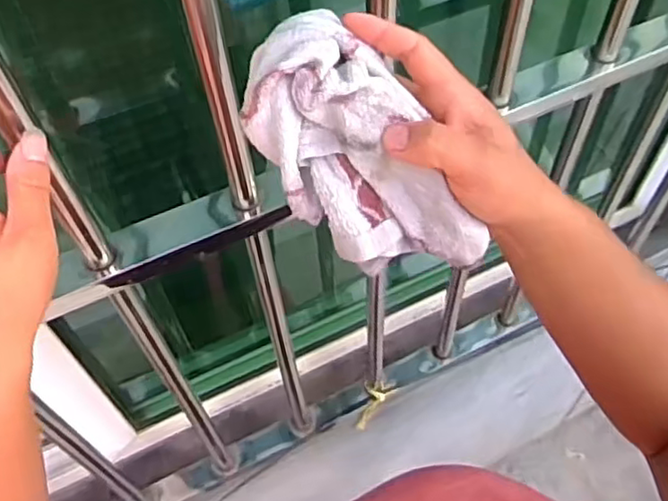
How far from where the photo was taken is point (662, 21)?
0.78 m

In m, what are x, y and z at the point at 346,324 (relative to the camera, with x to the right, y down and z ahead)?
(0.019, 0.108, 1.055)

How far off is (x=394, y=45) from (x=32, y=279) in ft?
0.76

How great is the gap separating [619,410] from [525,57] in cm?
56.7

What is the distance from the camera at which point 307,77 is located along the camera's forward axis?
315 mm

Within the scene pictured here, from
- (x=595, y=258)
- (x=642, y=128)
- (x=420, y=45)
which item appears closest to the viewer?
(x=420, y=45)

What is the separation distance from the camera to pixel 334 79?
0.32 m

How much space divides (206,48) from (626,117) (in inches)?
33.14

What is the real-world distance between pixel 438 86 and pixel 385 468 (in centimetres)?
109.7

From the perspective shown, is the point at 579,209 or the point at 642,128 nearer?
the point at 579,209

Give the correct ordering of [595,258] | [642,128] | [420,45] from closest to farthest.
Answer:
[420,45] < [595,258] < [642,128]

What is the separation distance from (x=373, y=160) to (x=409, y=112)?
32mm

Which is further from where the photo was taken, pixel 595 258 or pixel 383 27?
pixel 595 258

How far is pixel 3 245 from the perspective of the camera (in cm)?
32.6

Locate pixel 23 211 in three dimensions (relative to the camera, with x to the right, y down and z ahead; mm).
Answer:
(-164, -23, 337)

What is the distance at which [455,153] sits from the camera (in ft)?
1.05

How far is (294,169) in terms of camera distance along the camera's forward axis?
338 mm

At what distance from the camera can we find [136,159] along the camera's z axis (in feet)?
6.52

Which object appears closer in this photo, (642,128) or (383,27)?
(383,27)

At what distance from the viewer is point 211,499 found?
103.8cm

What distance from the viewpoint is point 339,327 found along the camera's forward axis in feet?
3.47

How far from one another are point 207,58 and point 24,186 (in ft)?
0.42

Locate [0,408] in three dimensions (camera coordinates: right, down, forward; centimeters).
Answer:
(-17.4, 7.8, 35.0)
